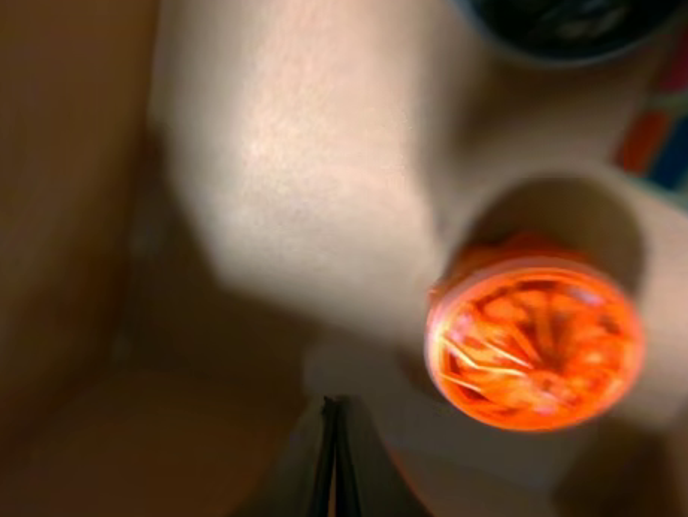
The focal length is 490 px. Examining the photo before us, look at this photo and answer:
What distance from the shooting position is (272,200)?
0.463ft

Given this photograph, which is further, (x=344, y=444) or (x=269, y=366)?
(x=269, y=366)

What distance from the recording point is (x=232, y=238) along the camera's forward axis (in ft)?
0.48

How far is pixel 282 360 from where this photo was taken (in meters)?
0.16

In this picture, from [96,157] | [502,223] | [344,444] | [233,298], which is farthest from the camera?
[233,298]

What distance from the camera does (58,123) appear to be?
0.10 meters

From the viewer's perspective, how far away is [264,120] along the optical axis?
132 millimetres

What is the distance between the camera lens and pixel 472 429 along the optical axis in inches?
6.52

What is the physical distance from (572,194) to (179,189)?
111mm

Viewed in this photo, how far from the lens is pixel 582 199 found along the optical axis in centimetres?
13.0

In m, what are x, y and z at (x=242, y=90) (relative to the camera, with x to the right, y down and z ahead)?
(-0.027, -0.045, 0.129)

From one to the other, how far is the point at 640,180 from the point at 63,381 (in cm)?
15.7

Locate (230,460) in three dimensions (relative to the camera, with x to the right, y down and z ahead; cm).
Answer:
(-3.4, 6.0, 14.4)

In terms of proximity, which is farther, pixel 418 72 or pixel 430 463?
pixel 430 463

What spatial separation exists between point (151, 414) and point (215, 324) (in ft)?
0.11

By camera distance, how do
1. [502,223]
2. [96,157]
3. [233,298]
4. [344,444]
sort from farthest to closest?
[233,298] → [502,223] → [96,157] → [344,444]

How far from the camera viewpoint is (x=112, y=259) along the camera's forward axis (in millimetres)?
141

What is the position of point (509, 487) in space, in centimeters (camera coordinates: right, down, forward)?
(5.8, 8.1, 17.2)

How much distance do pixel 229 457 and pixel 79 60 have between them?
0.370 ft

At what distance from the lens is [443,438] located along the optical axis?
0.555 feet

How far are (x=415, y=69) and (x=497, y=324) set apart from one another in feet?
0.22

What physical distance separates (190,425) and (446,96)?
12.2cm

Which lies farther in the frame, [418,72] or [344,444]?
[418,72]
